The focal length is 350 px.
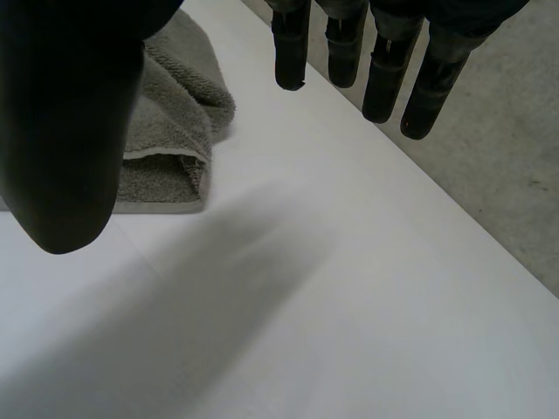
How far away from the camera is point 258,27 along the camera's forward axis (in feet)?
2.245

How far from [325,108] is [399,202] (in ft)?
0.659

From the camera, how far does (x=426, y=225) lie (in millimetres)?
531

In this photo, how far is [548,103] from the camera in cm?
50.8

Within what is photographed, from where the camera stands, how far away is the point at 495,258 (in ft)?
1.868

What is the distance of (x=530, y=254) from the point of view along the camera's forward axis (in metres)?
0.585

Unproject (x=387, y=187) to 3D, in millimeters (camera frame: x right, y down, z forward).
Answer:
(173, -30, 536)

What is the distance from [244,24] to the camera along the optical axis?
26.04 inches

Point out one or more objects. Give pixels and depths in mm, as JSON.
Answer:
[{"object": "floor", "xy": [516, 156], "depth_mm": 551}]

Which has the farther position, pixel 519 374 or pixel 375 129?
pixel 375 129

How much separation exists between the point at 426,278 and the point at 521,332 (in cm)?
17.3

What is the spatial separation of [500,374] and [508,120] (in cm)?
37.8

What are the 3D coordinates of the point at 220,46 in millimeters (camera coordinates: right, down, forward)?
(-92, -264, 564)

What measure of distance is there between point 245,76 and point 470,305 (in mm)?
462

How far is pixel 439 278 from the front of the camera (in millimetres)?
467

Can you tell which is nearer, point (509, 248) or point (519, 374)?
point (519, 374)

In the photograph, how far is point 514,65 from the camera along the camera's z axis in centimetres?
51.6
